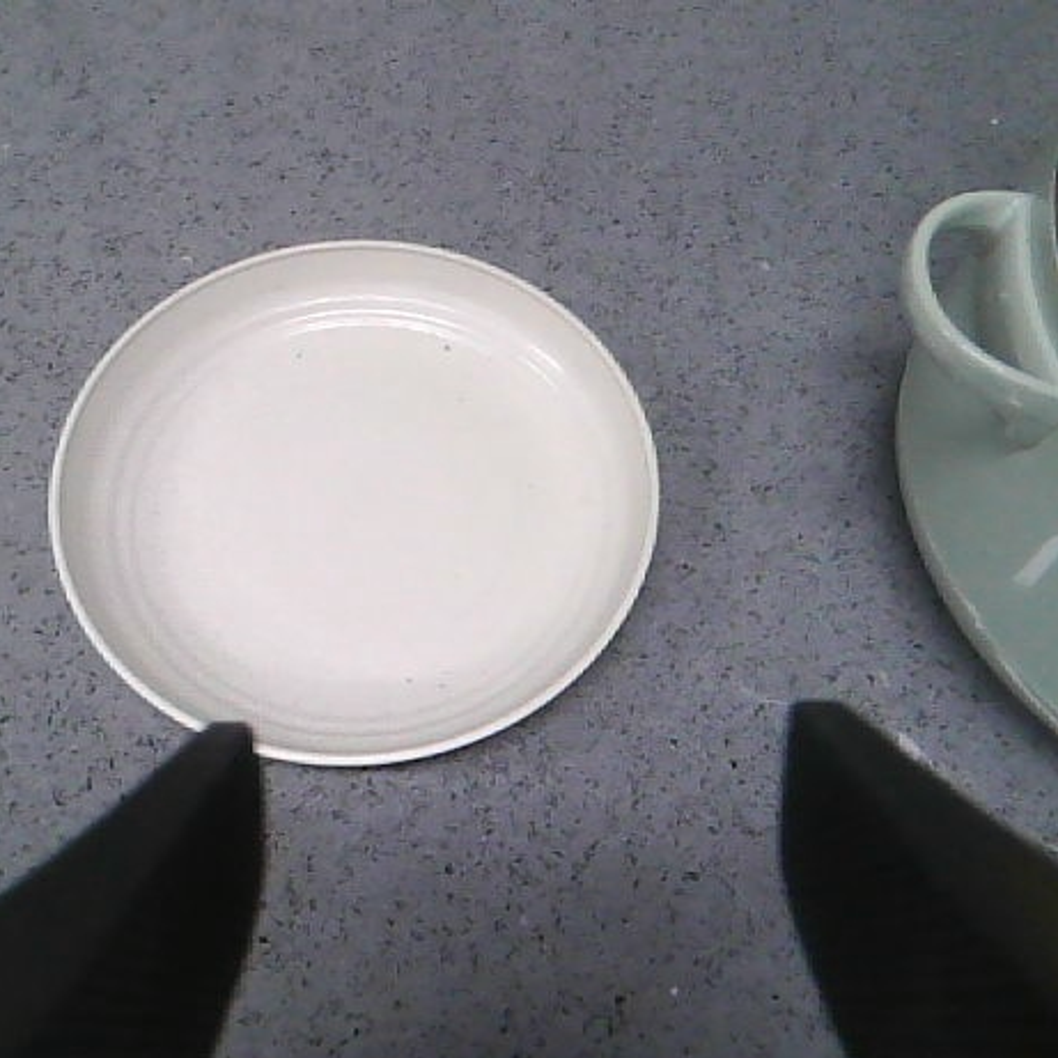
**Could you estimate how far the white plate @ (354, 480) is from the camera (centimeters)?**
40 centimeters.

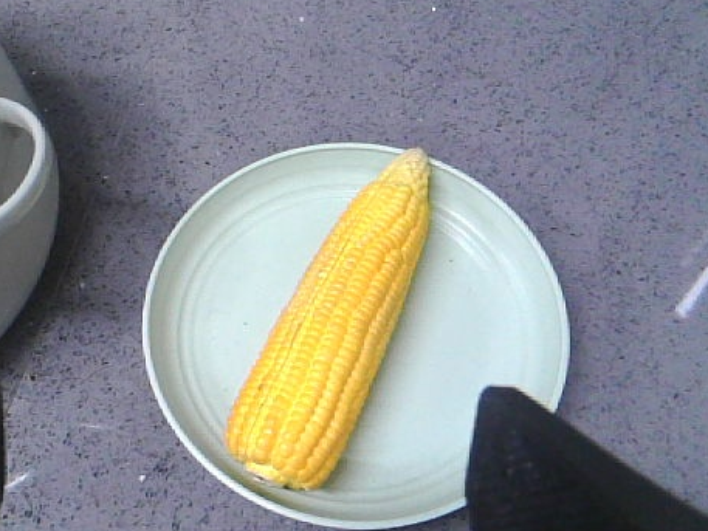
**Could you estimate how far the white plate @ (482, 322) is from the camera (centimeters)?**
37 centimeters.

